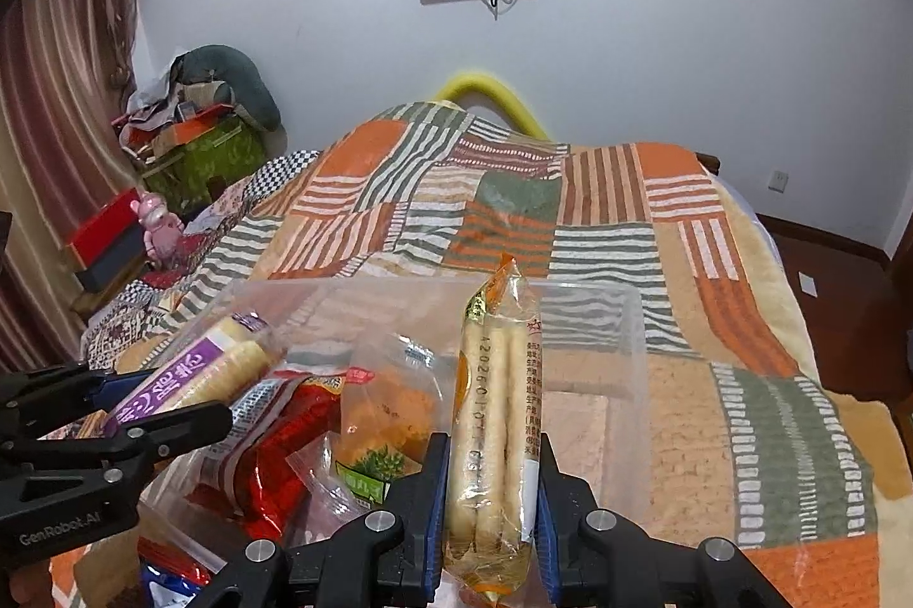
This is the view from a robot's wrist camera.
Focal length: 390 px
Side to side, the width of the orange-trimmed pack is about one inch.
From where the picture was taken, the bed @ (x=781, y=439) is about six inches away.
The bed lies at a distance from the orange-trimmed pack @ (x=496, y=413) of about seven inches.
